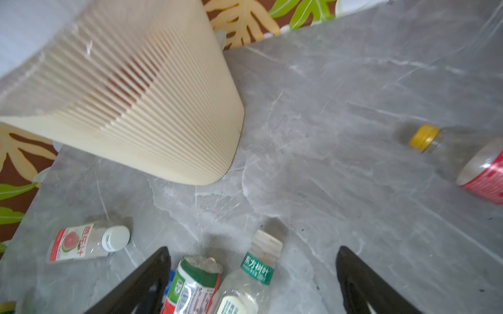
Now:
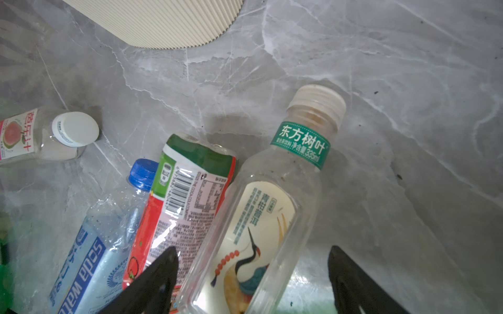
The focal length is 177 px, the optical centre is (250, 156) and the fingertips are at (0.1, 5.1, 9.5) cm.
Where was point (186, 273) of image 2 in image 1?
out of view
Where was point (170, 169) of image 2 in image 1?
[181, 284]
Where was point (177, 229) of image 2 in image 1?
out of view
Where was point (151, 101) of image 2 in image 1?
[169, 218]
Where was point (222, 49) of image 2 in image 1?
[218, 189]
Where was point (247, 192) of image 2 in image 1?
[223, 302]
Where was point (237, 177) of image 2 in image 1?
[219, 290]
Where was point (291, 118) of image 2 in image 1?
[251, 250]
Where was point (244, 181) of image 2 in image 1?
[222, 295]
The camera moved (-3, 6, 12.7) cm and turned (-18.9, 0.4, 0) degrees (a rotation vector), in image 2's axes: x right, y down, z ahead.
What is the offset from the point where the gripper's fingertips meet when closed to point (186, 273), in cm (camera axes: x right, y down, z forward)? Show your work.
In image 1: out of view, so can't triangulate
Depth ≈ 12.8 cm
Right of the camera ≈ -4.6 cm
Down from the camera ≈ 8.0 cm
From the fingertips = (right, down, depth) − fingertips = (-4.6, 8.0, 12.8) − (0.1, 5.1, 9.5) = (-4.7, 2.9, 3.3) cm
Would closing now pinch that exact spot? no
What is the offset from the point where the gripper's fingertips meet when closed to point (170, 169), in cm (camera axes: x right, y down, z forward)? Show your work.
In image 1: (181, 284)
Lens distortion: small, but non-square pixels can throw off triangulation
Depth ≈ 12.3 cm
Right of the camera = (x − centre x) × depth ÷ focal length = (170 − 250) × 12.3 ÷ 177 = -5.6 cm
Down from the camera = (y − centre y) × depth ÷ focal length = (169 − 156) × 12.3 ÷ 177 = 0.9 cm
From the fingertips = (right, down, depth) − fingertips = (-5.6, 0.9, 12.3) − (0.1, 5.1, 9.5) = (-5.7, -4.2, 2.8) cm
Would closing now pinch that exact spot? no
